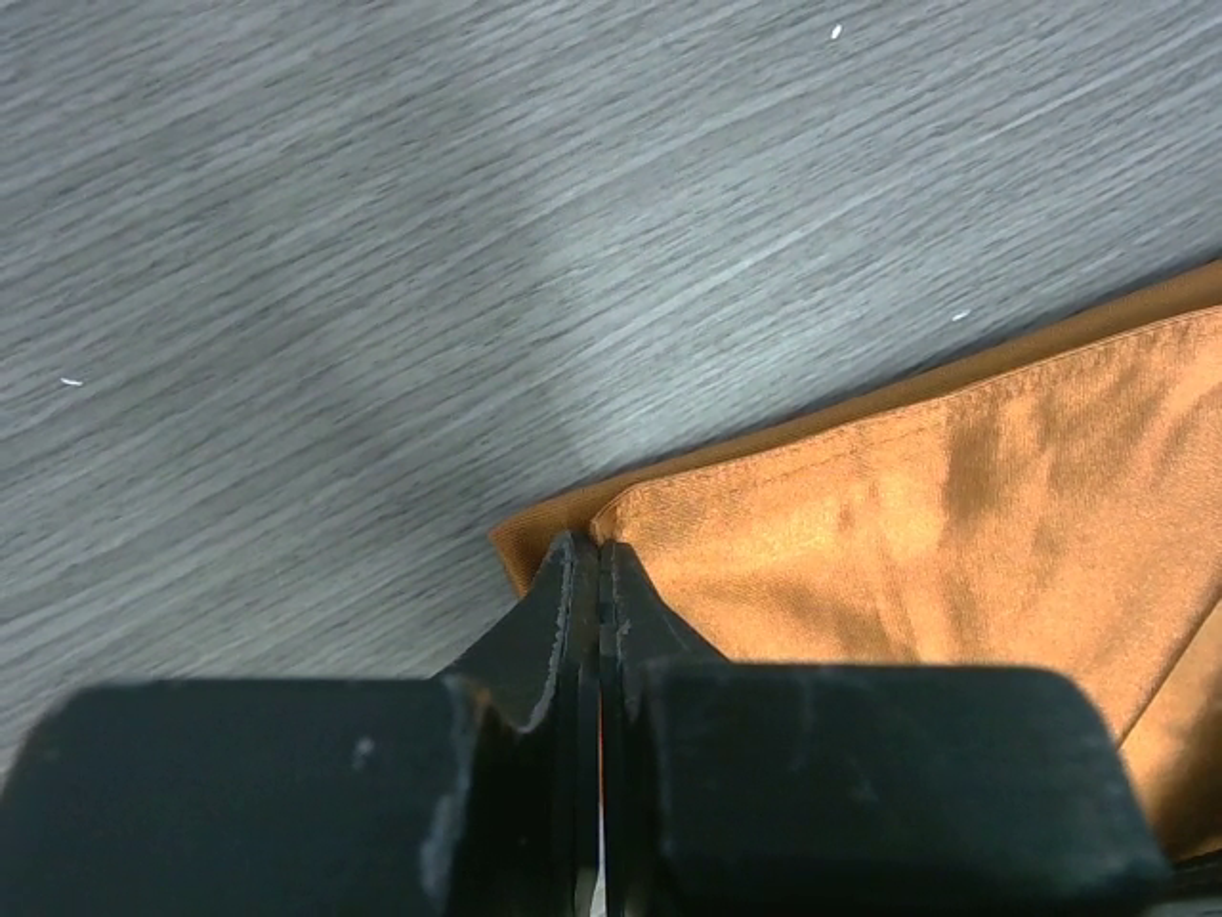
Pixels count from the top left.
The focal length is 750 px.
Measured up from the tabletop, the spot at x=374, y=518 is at 0.000 m.
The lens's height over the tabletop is 0.146 m.
